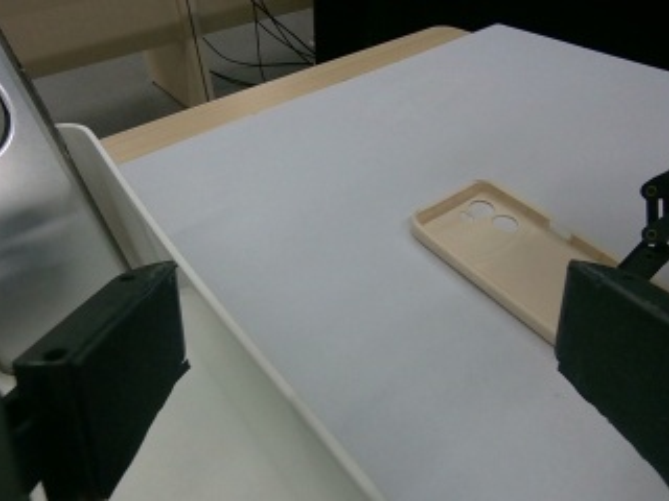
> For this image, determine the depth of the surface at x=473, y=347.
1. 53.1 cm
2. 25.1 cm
2
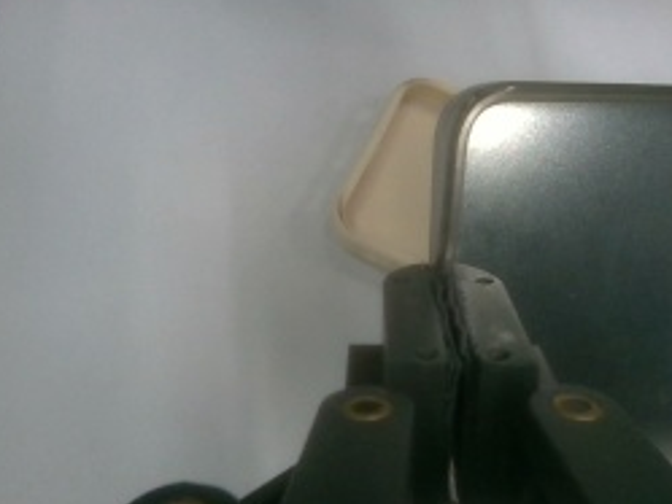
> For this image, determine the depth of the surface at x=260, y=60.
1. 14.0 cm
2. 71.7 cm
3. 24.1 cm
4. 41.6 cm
3
